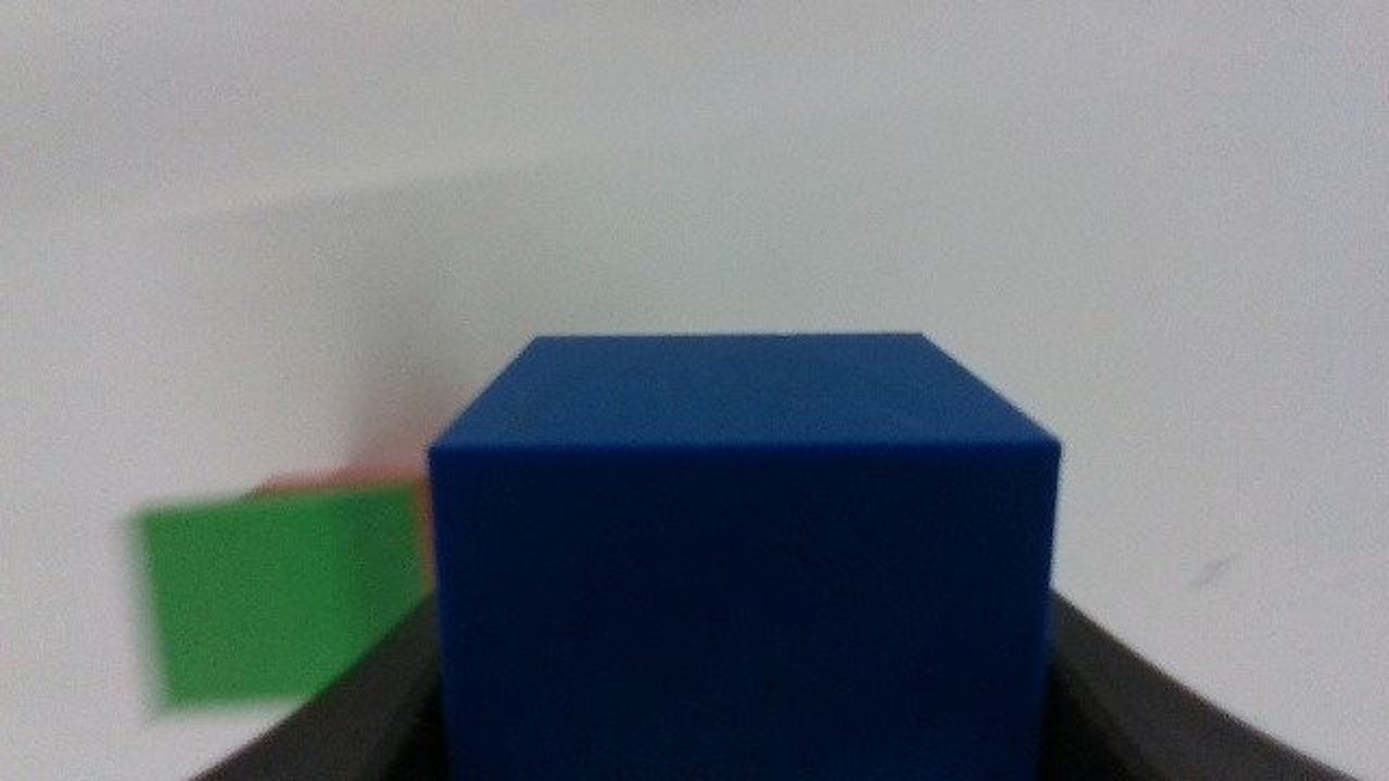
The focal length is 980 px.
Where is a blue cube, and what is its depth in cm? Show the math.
Pixel: (745, 510)
Endpoints: (437, 557), (1049, 557)
Size in the image = 1049 − 437 = 612 px
Actual size ≈ 5.6 cm
Depth = focal length × actual size ÷ size in the image = 980 × 5.6 ÷ 612 = 9.0 cm
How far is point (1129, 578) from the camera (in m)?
0.290
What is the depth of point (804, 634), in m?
0.089
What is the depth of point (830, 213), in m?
0.306
